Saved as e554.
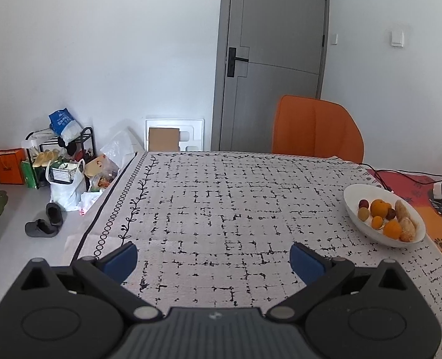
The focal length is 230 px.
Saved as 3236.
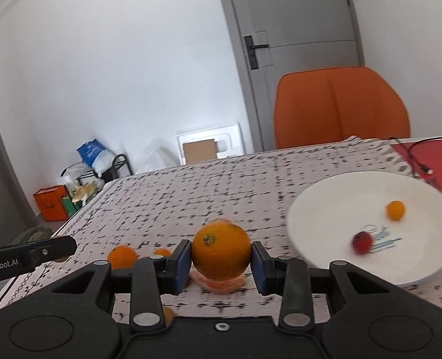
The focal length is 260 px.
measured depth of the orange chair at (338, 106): 0.76 m
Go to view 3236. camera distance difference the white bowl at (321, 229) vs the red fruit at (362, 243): 0.05 m
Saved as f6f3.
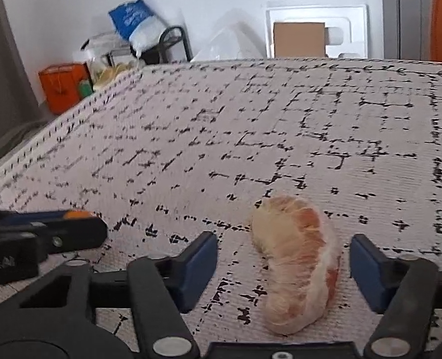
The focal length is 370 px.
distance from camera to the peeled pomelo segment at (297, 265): 0.18 m
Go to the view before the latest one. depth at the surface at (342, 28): 1.36 m
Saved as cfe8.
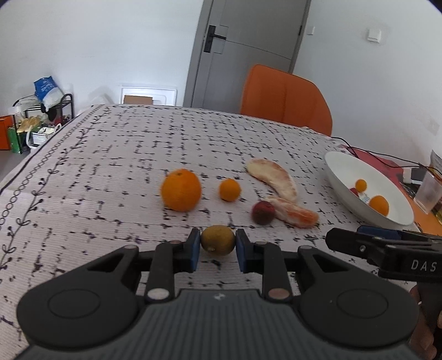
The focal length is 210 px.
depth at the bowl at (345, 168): 0.35 m
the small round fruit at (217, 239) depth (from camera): 0.13 m
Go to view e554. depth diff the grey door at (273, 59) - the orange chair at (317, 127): 0.68 m
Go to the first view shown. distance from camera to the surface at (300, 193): 0.48 m
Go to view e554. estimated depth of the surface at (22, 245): 1.10 m
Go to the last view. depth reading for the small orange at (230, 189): 0.23 m
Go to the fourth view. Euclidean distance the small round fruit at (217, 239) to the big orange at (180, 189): 0.08 m
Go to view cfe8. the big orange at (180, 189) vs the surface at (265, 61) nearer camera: the big orange at (180, 189)
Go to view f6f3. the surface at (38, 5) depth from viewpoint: 2.18 m
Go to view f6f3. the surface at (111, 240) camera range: 0.24 m
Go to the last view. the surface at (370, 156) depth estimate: 0.58 m
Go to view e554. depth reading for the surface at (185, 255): 0.31 m
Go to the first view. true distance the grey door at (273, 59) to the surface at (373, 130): 0.94 m
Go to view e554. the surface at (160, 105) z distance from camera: 1.73 m
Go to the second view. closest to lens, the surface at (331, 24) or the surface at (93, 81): the surface at (331, 24)
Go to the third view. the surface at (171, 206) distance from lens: 0.25 m
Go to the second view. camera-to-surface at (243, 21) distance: 1.45 m
